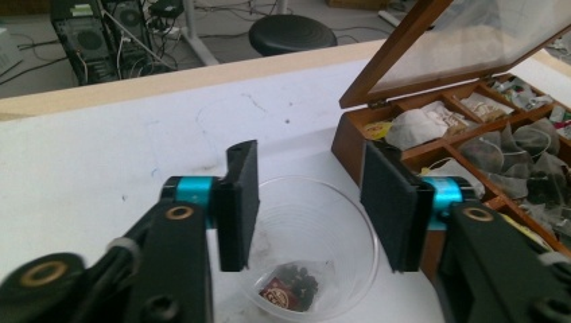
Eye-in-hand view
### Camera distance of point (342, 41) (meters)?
2.075m

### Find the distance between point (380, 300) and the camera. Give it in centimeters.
21.1cm

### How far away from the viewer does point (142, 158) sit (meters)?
0.275m

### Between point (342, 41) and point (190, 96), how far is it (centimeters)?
196.8cm

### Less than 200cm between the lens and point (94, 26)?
Yes

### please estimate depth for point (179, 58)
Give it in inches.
64.4in

